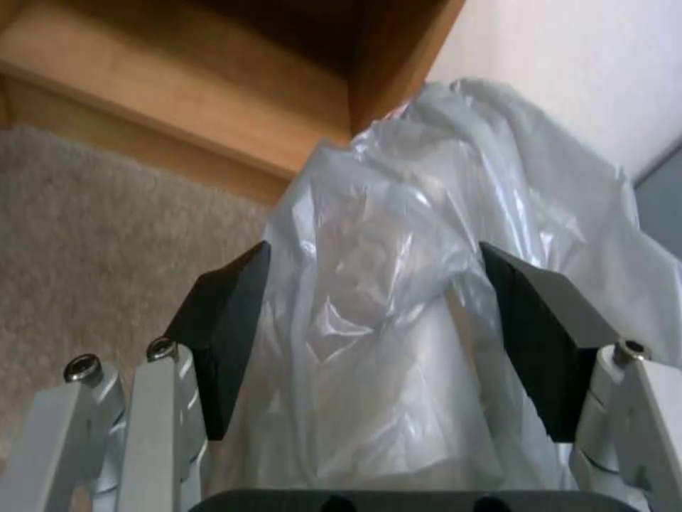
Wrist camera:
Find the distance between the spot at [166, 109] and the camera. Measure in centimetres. 36.6 centimetres.
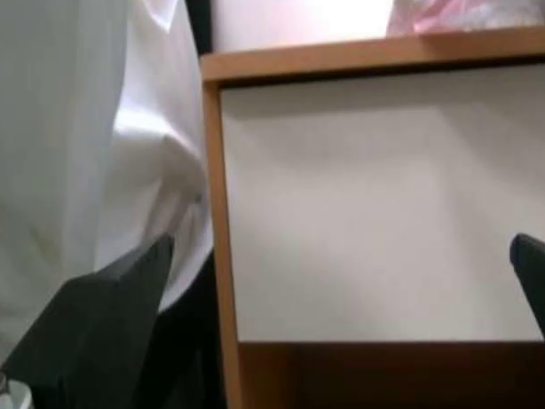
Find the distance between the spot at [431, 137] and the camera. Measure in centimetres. 27.7 centimetres.
